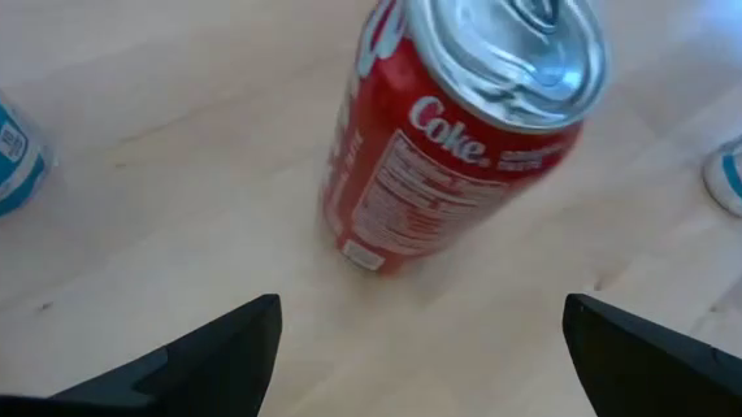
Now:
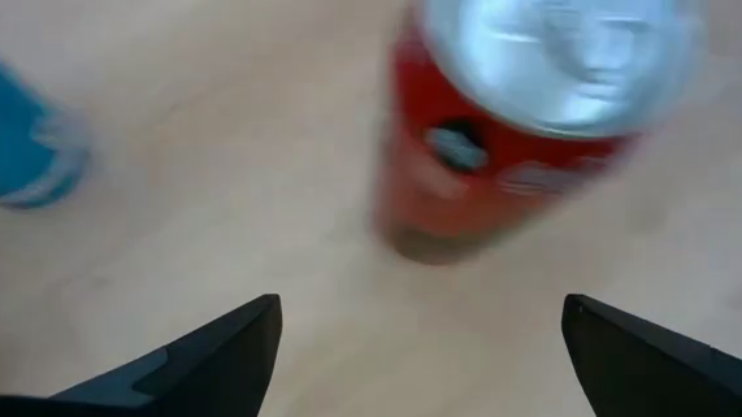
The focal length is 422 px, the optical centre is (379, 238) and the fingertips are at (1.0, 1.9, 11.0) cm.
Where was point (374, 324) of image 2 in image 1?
[337, 355]
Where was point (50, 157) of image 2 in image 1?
[8, 170]
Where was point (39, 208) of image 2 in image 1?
out of view
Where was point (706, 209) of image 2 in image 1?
[647, 268]
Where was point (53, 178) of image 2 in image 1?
[5, 193]
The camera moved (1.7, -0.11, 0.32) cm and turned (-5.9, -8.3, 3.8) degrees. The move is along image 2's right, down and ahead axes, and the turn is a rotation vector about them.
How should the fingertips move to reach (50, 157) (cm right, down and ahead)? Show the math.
Same point in image 1: (8, 170)
Lens distortion: small
With the camera's turn undone = (8, 170) rotated by (5.9, 8.3, -3.8) degrees = (95, 155)
Disparity in x = 95 - 50 = 45 px
Pixels from centre = 95 - 379 = -284 px
Depth = (focal length * move right - pixels from centre * move ahead) / disparity = (422 * 1.7 - (-284) * 0.32) / 45 = (717.4 - (-90.88)) / 45 = 808.28 / 45 = 18.0 cm
Right of the camera ≈ -14.3 cm
Down from the camera ≈ -3.5 cm
From the fingertips = (right, down, depth) - fingertips = (-14.3, -3.5, 18.0) - (1.0, 1.9, 11.0) = (-15.3, -5.4, 7.0) cm
Would closing now pinch that exact spot? no
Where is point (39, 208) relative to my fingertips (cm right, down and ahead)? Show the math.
Same point in image 1: out of view, so can't triangulate
Depth ≈ 19.2 cm
Right of the camera ≈ -15.7 cm
Down from the camera ≈ -1.4 cm
From the fingertips = (right, down, depth) - fingertips = (-15.7, -1.4, 19.2) - (1.0, 1.9, 11.0) = (-16.7, -3.3, 8.2) cm
Would closing now pinch that exact spot? no
